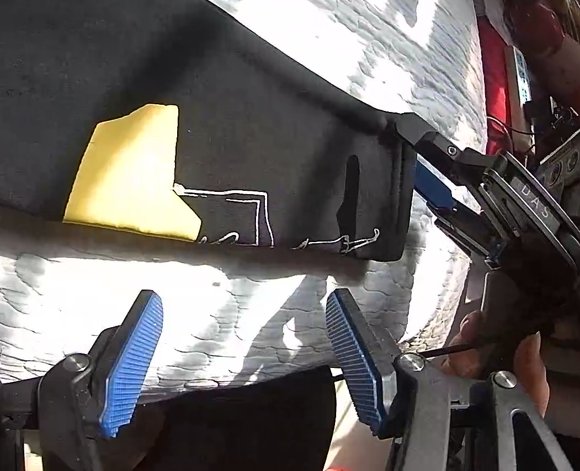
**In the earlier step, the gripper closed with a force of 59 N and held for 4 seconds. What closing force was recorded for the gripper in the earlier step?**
59 N

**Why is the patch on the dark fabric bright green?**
The patch on the dark fabric is yellow, not green.

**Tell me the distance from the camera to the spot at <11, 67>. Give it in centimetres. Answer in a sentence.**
Its depth is about 8.8 cm.

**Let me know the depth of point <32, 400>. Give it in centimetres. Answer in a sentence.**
The camera is 5.8 cm from point <32, 400>.

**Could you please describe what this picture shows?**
The picture shows a dark fabric item with a yellow patch and white line markings lying on a pale quilted surface, with parts of a black gripper and a person's fingers also in view.

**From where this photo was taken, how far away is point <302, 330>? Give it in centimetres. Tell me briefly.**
Maybe 21.5 cm.

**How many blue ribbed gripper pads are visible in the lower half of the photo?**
Two pads

